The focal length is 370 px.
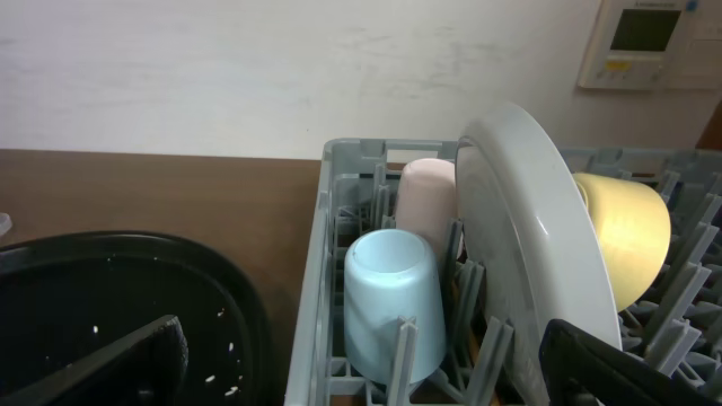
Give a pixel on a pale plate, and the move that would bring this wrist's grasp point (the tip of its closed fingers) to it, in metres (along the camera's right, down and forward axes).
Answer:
[519, 226], offset (0.066, -0.025, 0.054)

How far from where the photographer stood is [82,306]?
1.036 feet

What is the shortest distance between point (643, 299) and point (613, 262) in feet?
0.443

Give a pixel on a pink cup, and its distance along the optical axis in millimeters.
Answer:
[426,197], 318 millimeters

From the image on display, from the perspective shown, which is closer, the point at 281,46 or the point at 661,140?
the point at 281,46

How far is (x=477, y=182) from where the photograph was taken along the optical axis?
199 millimetres

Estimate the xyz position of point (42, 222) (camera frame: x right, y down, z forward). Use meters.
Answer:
(-0.376, 0.025, 0.432)

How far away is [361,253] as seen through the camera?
0.227 metres

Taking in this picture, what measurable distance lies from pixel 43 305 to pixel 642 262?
1.550 ft

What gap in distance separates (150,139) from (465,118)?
525 mm

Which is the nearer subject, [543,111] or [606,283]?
[606,283]

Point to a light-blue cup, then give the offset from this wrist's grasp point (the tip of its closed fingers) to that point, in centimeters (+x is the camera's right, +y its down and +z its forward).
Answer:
(388, 294), offset (1.8, 1.8, 11.4)

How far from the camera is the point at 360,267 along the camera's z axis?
216 millimetres

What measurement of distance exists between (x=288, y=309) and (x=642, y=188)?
0.295m

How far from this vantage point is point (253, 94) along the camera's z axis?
1.889ft

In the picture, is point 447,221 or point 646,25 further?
point 646,25

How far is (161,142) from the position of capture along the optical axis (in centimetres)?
61.6

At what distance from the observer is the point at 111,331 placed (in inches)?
11.57

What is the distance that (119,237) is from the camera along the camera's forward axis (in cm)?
37.7

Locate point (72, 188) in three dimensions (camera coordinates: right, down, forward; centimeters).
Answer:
(-39.9, -1.9, 50.7)
